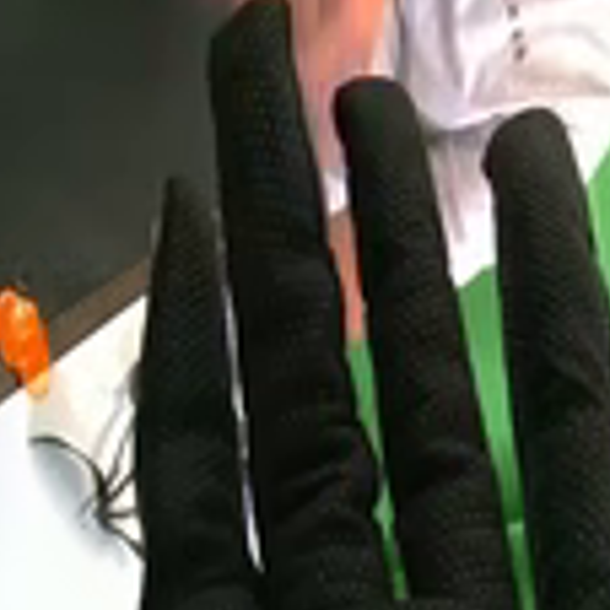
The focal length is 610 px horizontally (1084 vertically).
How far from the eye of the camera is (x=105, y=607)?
0.704 feet

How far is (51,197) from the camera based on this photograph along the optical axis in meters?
0.214

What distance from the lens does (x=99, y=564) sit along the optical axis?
21.4 centimetres

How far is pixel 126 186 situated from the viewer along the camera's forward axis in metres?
0.253

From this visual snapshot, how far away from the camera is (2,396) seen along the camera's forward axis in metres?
0.187

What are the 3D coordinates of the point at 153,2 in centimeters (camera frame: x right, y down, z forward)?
(-6.5, -7.5, 28.6)

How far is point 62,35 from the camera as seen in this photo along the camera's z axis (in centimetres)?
22.8

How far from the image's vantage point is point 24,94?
20.9 cm

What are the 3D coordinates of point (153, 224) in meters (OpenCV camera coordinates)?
(-0.061, -0.019, 0.268)

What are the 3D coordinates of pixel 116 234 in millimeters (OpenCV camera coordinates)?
(-69, -15, 243)

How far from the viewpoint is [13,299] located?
0.639 feet

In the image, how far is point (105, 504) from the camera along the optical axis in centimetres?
22.0
